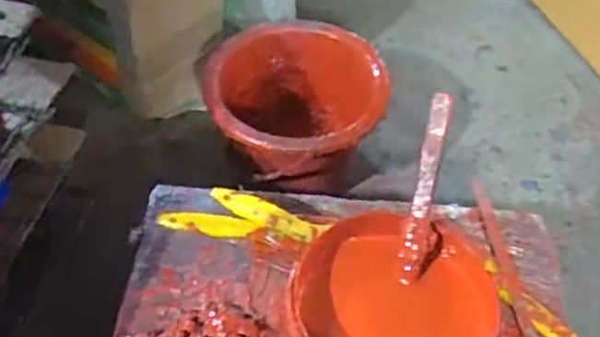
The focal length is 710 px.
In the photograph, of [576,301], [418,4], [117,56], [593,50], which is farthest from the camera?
[418,4]

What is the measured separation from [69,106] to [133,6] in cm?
20.7

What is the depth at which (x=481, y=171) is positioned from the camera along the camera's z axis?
963 millimetres

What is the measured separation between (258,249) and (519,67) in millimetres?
639

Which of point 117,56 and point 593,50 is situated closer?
point 117,56

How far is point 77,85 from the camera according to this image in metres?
1.009

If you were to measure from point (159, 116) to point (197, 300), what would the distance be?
0.453 m

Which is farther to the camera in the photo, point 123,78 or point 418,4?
point 418,4

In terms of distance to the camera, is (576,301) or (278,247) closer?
(278,247)

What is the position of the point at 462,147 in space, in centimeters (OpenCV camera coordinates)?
(22.8, -2.9, 98.9)

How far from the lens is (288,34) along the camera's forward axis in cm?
90.7

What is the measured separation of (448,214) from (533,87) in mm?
482

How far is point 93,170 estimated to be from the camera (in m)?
0.875

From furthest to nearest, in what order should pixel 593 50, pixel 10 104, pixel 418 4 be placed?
pixel 418 4, pixel 593 50, pixel 10 104

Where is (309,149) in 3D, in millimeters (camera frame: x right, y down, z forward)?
(10, -21, 779)

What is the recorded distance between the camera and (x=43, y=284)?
30.76 inches

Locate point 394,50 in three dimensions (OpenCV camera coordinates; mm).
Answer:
(149, -187, 1119)

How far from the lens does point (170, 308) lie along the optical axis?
61.1 centimetres

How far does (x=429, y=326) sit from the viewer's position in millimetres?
496

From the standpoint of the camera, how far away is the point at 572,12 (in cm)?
107.5

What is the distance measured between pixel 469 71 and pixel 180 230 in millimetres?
611

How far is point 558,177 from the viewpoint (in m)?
0.970

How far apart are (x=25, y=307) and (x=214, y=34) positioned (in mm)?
443
